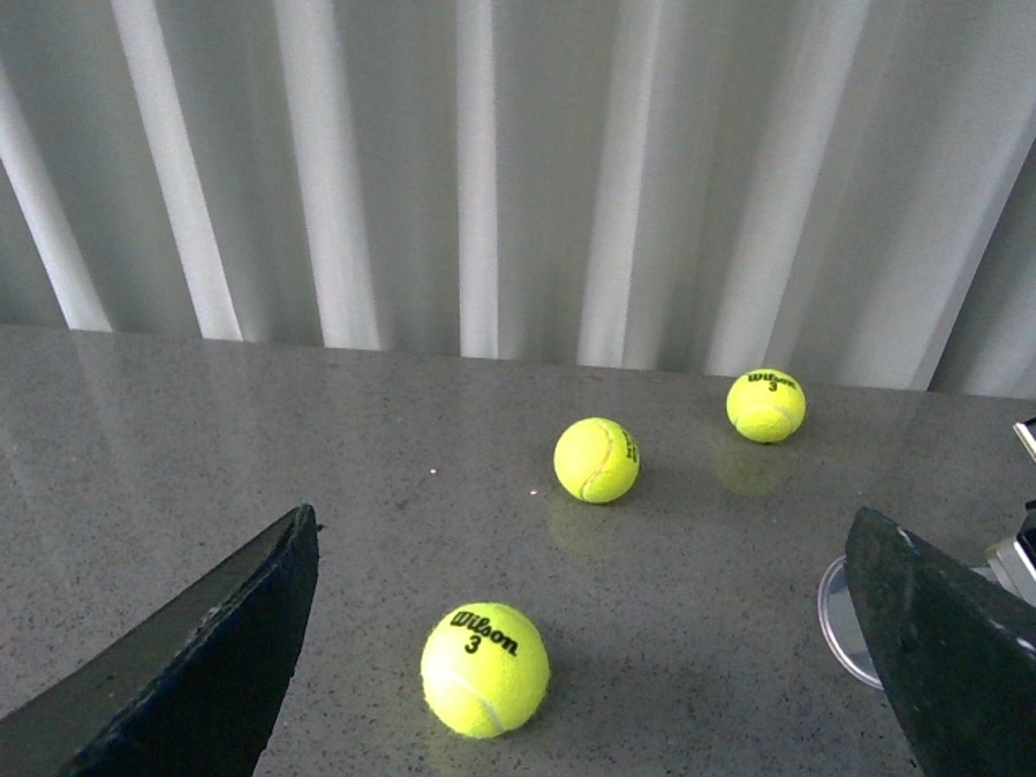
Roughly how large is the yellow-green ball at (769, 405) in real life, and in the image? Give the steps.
Real size ~ 6.8 cm
Edges: (727, 405), (805, 405)
Size in pixels = 805 - 727 = 78 px
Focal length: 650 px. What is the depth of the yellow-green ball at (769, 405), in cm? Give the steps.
Depth = focal length * real size / size in pixels = 650 * 6.8 / 78 = 56.7 cm
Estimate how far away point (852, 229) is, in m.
0.634
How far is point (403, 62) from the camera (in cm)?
58.0
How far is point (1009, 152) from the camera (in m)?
0.565
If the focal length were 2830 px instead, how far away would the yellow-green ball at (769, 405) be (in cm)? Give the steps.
Depth = focal length * real size / size in pixels = 2830 * 6.8 / 78 = 246.7 cm
